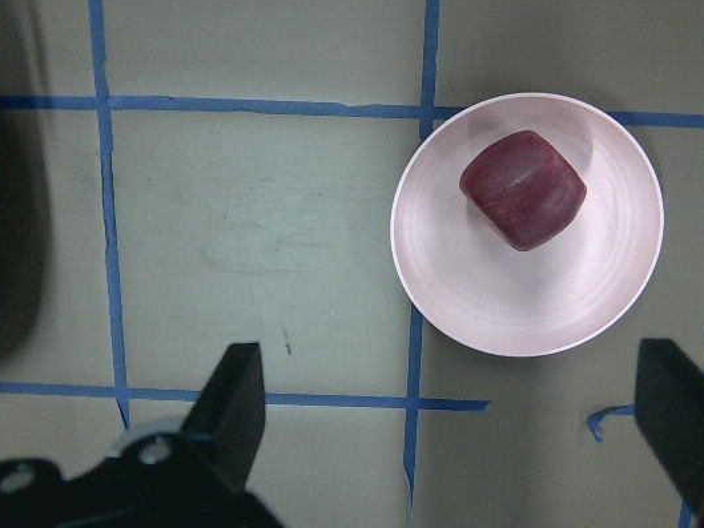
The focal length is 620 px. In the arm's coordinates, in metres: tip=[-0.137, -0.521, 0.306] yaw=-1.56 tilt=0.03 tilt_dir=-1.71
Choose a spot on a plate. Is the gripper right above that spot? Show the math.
Plate: at (503, 301)
Where the gripper would land: (416, 175)
Error right in the image ≈ 0.067 m
Error up in the image ≈ -0.104 m
Image right, in the arm's axes = (cos(yaw), sin(yaw)) = (cos(-1.56), sin(-1.56)) = (0.011, -1.000)
Image up, in the arm's axes = (-sin(yaw), cos(yaw)) = (1.000, 0.011)
Move = error right × image right + error up × image up = 0.067 × (0.011, -1.000) + (-0.104) × (1.000, 0.011) = (-0.103, -0.068) m
New position = tip + move = (-0.137, -0.521) + (-0.103, -0.068) = (-0.240, -0.589) m
Length of the move = √((-0.103)² + (-0.068)²) = 0.123 m
Lined up (within 0.02 m)? 0.123 ≥ 0.02, so no
